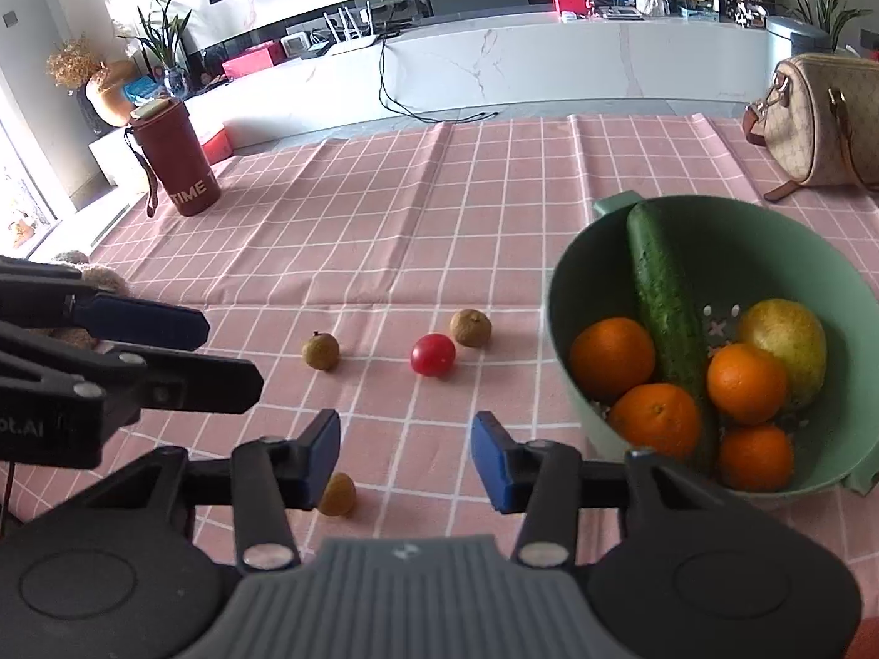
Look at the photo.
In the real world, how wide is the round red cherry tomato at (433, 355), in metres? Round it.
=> About 0.03m.
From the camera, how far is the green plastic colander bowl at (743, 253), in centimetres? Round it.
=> About 24cm.
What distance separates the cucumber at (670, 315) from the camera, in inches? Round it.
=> About 8in.
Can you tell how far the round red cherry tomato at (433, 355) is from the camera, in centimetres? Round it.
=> About 29cm.
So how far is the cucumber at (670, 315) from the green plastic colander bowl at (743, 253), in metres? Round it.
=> About 0.09m.
